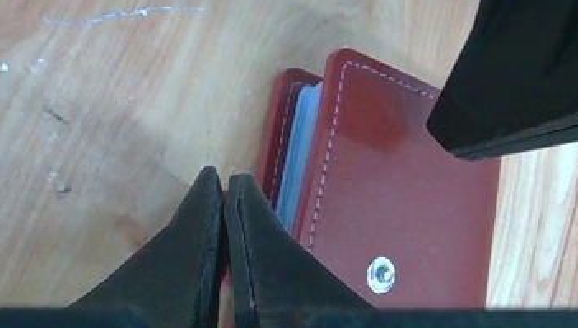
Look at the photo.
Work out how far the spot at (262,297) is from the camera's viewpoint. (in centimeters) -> Approx. 8.3 centimeters
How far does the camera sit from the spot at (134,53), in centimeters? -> Approx. 18.3 centimeters
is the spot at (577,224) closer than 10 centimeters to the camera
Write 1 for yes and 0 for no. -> 0
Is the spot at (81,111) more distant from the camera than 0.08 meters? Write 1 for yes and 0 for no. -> 1
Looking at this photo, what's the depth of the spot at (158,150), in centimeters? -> Approx. 18.5 centimeters
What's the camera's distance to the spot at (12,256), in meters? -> Approx. 0.164 meters
